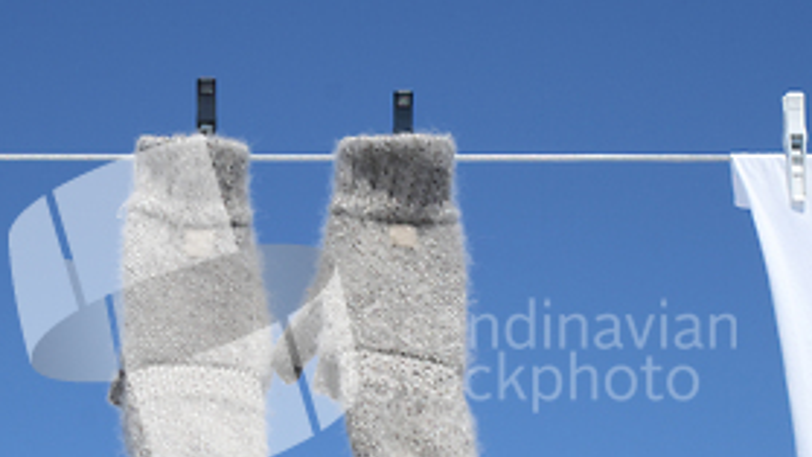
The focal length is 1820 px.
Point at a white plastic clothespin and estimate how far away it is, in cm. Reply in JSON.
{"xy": [795, 146], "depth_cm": 117.2}
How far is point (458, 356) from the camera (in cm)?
114.7
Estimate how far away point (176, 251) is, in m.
1.145
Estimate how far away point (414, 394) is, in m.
1.128
